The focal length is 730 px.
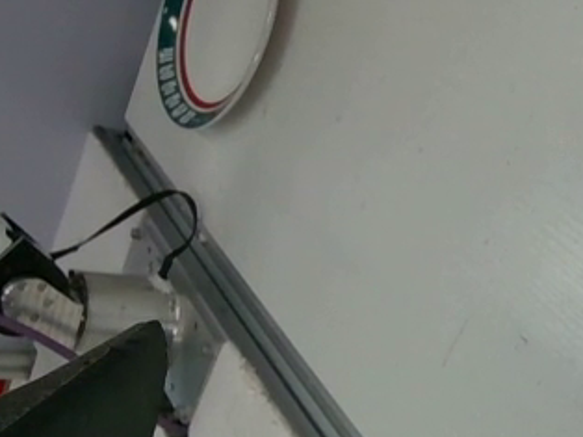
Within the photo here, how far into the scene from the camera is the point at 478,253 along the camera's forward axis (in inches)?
14.51

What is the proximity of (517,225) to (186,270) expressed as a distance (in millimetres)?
336

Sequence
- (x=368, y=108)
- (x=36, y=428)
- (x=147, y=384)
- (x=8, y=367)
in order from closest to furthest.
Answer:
(x=36, y=428) → (x=147, y=384) → (x=368, y=108) → (x=8, y=367)

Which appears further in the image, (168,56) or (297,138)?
(168,56)

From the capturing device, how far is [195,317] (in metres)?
0.597

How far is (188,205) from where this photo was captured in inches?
25.42

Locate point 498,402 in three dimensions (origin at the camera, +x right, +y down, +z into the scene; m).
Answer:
(0.101, 0.090, 0.345)

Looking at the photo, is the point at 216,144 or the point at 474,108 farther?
the point at 216,144

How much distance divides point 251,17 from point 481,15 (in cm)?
24.5

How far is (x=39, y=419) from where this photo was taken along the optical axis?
101 millimetres

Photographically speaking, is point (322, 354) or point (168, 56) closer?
point (322, 354)

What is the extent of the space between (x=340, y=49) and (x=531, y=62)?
0.167 meters

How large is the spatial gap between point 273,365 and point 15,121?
0.461 m

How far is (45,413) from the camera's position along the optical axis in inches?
4.03

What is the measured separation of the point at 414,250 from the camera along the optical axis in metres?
0.408

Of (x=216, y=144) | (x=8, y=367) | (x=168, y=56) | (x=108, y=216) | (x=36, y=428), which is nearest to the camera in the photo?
(x=36, y=428)

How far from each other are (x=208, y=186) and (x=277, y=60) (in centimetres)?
12.7

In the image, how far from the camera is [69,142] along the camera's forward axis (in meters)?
0.851

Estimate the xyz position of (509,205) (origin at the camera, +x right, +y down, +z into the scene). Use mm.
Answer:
(109, -7, 355)

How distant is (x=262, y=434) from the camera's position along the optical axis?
50.2cm

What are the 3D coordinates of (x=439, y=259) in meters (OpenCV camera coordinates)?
(0.081, 0.022, 0.392)

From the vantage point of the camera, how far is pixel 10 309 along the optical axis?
538mm

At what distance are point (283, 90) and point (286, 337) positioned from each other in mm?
181
